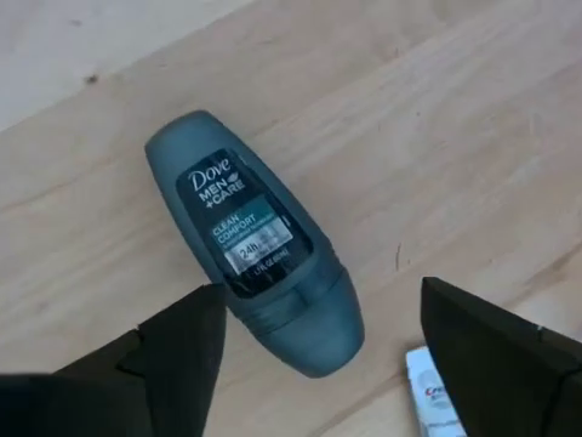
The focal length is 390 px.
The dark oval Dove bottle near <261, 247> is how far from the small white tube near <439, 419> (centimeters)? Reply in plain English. Going straight from the small white tube near <439, 419> to the dark oval Dove bottle near <261, 247> covers 13.8 centimeters.
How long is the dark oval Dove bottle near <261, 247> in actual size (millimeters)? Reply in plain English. End to end, the dark oval Dove bottle near <261, 247> spans about 110 millimeters.
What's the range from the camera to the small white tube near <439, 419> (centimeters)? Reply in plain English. The camera is separated from the small white tube near <439, 419> by 19.6 centimeters.
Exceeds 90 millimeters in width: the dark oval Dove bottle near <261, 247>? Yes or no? No
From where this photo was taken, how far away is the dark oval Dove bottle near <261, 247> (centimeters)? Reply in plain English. The estimated depth of the dark oval Dove bottle near <261, 247> from the camera is 13.6 centimeters.
